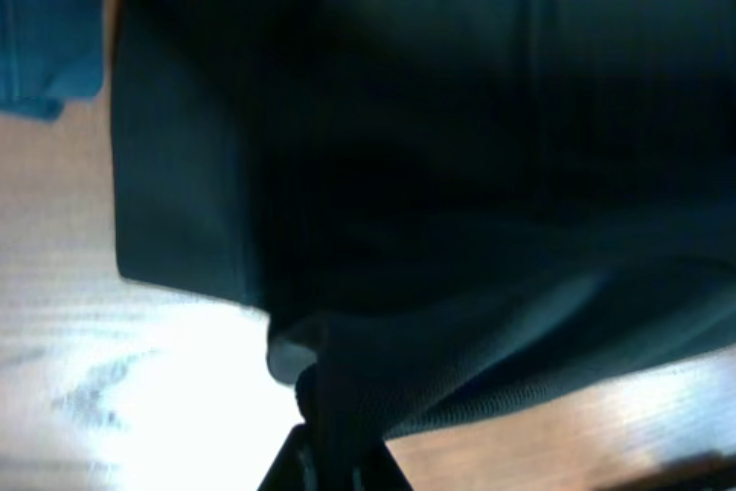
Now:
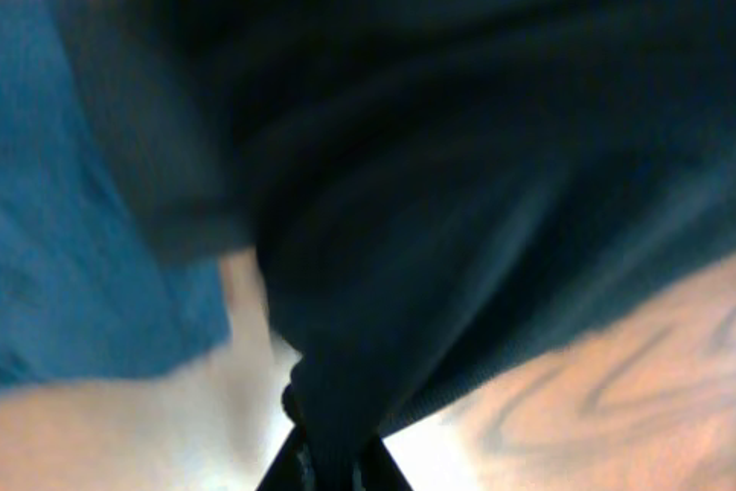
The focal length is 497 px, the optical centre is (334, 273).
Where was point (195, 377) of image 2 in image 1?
[22, 162]
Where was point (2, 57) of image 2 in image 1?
out of view
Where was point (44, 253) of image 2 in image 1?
out of view
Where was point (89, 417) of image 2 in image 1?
out of view
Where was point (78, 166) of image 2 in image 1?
out of view
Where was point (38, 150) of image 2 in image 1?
out of view
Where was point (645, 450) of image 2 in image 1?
[576, 406]
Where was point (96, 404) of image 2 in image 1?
out of view
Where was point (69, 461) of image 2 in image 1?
out of view
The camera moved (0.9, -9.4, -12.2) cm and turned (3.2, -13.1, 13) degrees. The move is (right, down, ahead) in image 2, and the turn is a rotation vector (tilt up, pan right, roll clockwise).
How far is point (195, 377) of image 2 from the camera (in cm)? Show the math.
Same point in image 1: (22, 162)
Lens distortion: small
Corrected for the turn = (22, 162) rotated by (-3.2, 13.1, -13) degrees = (152, 253)
Shift in y = 253 − 377 = -124 px
Pixels from centre = 253 − 273 = -20 px
Depth = (focal length × move down − pixels from centre × move ahead) / shift = (497 × (-9.4) − (-20) × (-12.2)) / (-124) = (-4671.8 − 244) / (-124) = -4915.8 / (-124) = 39.6 cm
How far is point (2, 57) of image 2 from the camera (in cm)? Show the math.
Same point in image 1: out of view, so can't triangulate
Estimated depth ≈ 28.6 cm
